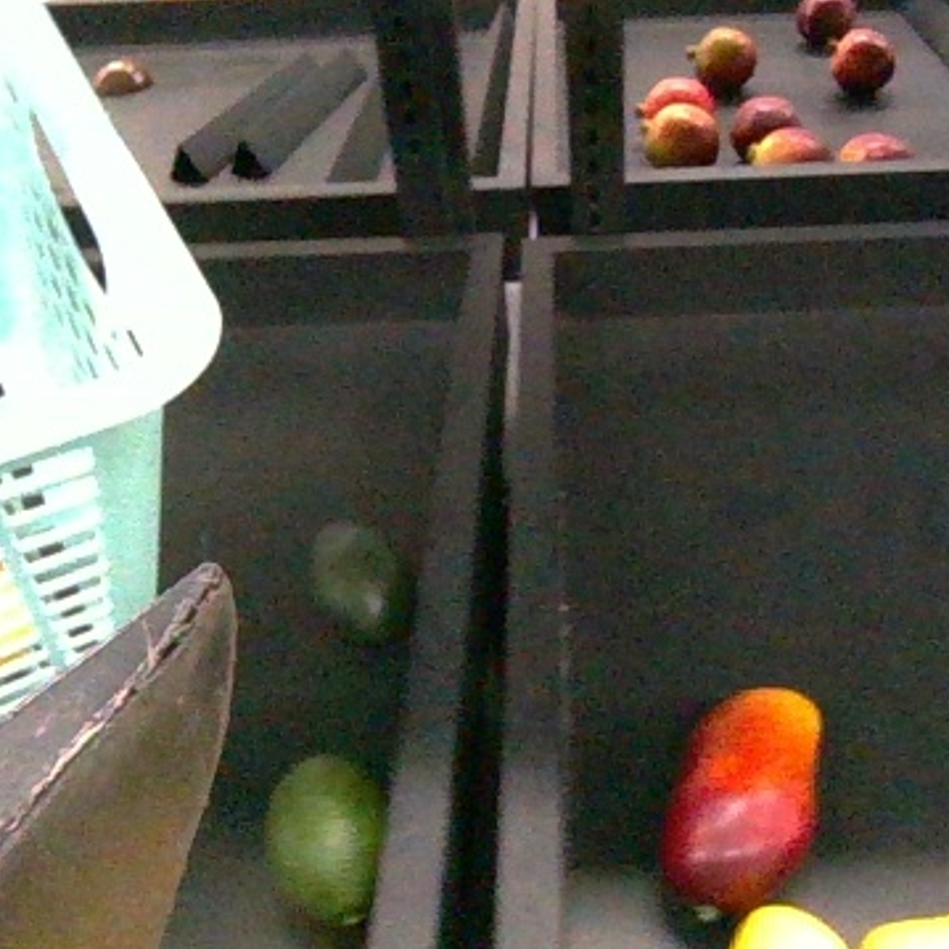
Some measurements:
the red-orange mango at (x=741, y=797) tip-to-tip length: 11.3 centimeters
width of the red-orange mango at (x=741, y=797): 6.4 centimeters
